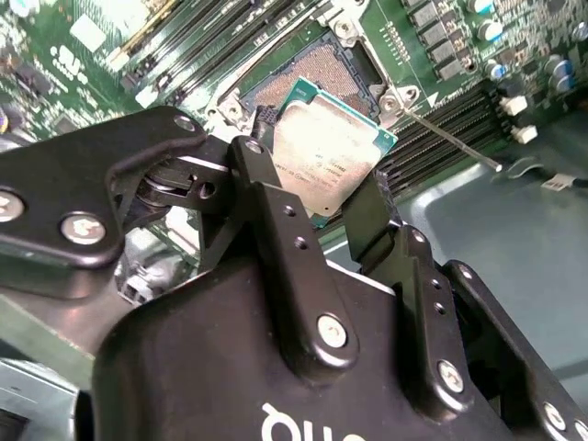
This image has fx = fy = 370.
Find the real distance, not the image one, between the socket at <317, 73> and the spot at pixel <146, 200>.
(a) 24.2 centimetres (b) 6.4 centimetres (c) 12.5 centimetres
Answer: c
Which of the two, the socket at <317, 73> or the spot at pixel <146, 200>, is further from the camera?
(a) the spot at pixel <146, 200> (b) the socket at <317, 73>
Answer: b
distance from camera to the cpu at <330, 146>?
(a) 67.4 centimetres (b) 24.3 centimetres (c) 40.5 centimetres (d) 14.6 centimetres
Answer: d
